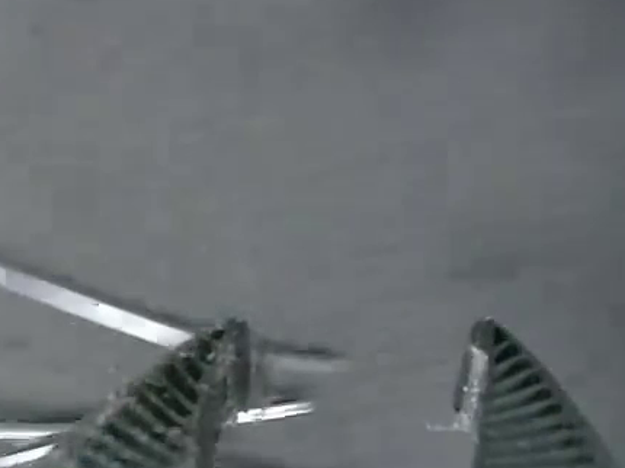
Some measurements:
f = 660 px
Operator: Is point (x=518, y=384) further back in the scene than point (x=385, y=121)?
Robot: no
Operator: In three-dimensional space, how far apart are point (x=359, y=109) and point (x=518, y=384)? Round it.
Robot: Approximately 9cm.
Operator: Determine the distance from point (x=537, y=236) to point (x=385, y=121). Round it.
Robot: I'd say 5cm.
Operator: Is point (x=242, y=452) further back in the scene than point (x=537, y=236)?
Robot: yes
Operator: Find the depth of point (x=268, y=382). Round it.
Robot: Close to 22cm.
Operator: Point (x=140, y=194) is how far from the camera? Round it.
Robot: Its depth is about 19cm.
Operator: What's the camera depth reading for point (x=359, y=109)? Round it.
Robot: Somewhere near 17cm.
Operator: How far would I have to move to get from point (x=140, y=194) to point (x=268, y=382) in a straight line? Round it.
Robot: roughly 7cm
